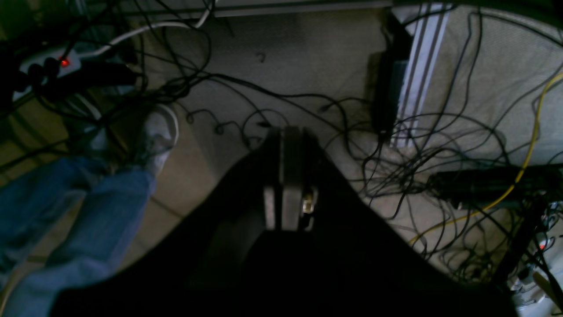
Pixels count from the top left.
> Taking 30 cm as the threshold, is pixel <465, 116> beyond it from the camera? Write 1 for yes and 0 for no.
1
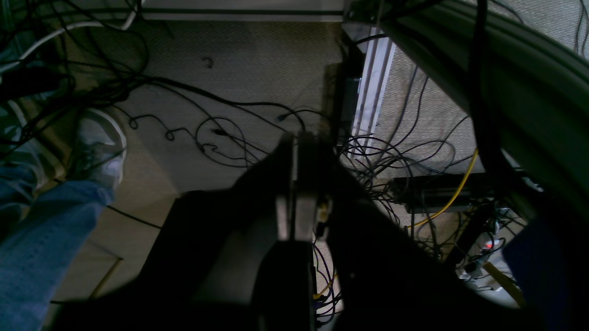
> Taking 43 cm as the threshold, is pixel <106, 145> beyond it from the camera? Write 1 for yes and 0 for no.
1
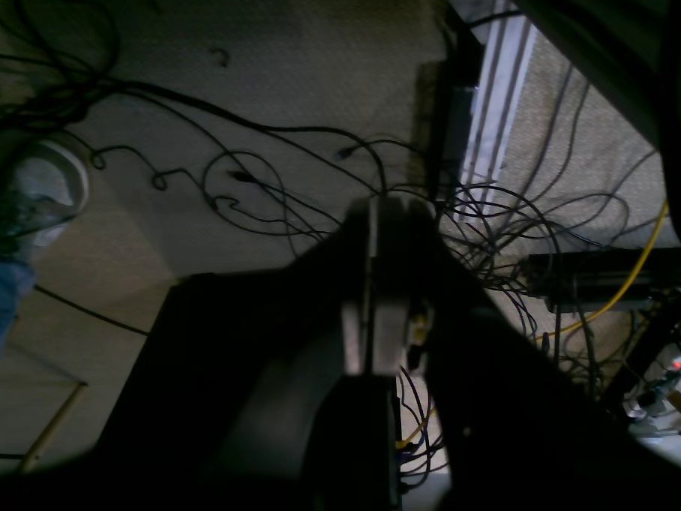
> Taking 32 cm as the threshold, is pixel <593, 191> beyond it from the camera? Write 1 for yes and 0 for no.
1
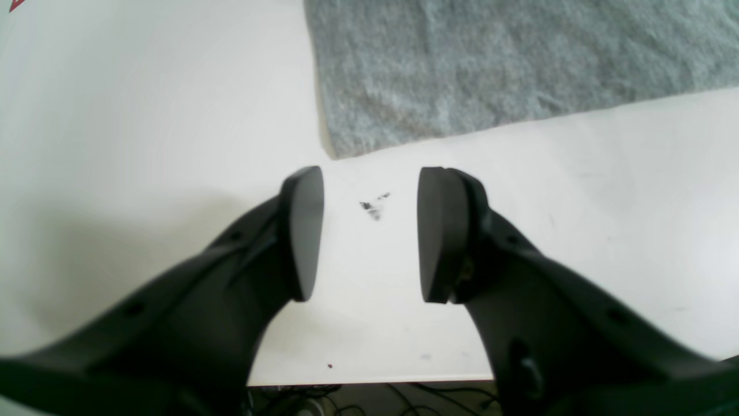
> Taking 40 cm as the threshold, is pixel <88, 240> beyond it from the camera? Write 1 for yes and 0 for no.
0
